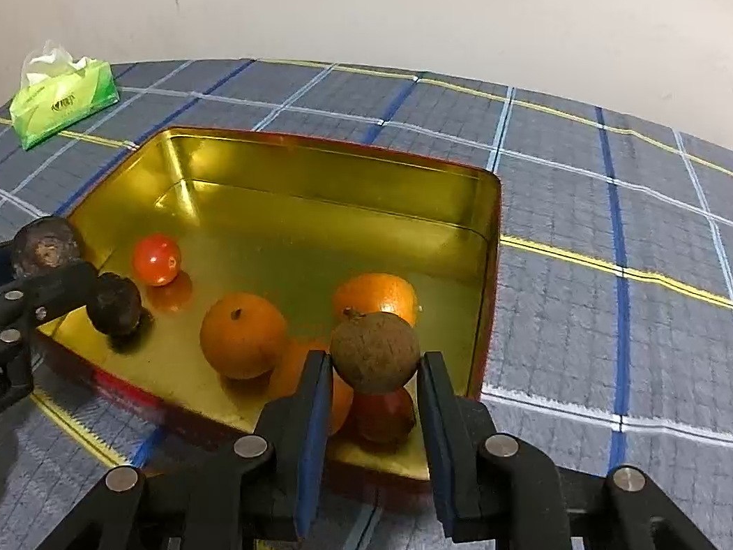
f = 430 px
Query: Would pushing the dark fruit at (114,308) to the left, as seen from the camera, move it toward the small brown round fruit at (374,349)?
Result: No.
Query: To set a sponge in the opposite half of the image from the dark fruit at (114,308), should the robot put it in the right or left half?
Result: Right.
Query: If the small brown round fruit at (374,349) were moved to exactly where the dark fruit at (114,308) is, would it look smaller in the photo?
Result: Yes.
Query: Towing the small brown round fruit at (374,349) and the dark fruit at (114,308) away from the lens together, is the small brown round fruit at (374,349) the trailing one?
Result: Yes.
